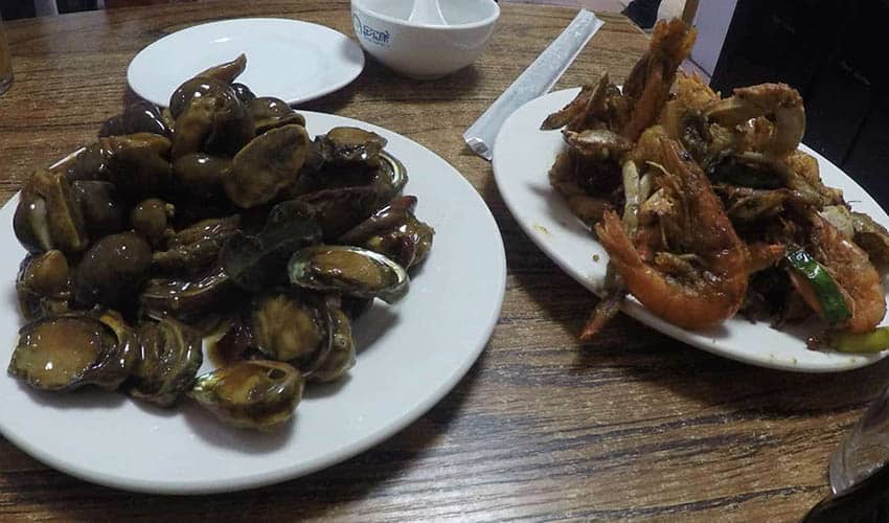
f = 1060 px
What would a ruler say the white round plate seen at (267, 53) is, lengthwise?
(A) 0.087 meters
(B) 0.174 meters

(B)

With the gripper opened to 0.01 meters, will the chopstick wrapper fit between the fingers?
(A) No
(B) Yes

(A)

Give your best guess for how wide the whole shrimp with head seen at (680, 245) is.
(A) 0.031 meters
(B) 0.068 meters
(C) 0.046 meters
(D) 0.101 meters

(B)

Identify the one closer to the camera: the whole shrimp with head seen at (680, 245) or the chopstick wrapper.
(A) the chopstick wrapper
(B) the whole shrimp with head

(B)

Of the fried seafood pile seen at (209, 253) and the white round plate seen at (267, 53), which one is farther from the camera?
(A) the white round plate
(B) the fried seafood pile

(A)

